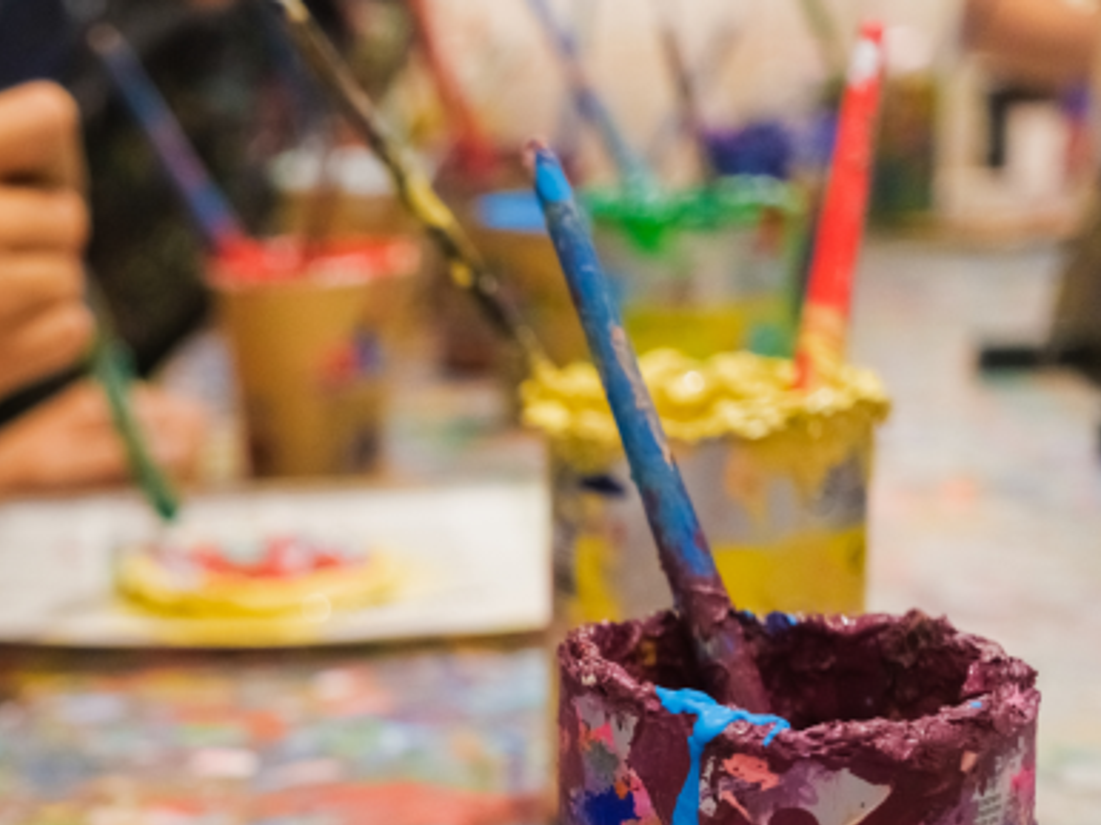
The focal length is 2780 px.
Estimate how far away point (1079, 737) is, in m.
0.678
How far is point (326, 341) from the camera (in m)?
1.017
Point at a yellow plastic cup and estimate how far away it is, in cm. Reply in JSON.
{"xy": [731, 478], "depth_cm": 59.8}
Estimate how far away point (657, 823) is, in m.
0.467
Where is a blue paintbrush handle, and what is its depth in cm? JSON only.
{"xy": [648, 449], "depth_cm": 49.2}
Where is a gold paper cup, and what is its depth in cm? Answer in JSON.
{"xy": [312, 349], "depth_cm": 101.6}
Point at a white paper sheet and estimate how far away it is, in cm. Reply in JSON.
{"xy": [400, 523], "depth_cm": 93.2}
